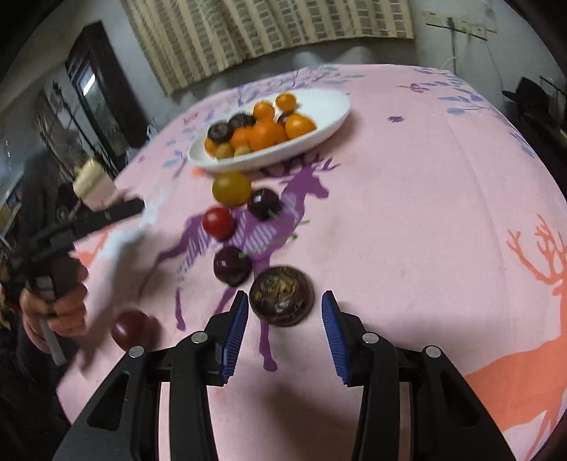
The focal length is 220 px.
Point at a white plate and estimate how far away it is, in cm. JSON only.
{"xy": [327, 107], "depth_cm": 29.7}
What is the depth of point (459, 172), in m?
0.157
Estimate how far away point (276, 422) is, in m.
0.097
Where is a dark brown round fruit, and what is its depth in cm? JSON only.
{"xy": [219, 133], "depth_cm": 25.8}
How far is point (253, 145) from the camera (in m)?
0.231
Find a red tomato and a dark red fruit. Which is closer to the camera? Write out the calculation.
Red tomato: at (219, 226), depth ≈ 19.1 cm
Dark red fruit: at (231, 265), depth ≈ 15.9 cm
Depths: 15.9 < 19.1
Closer: dark red fruit
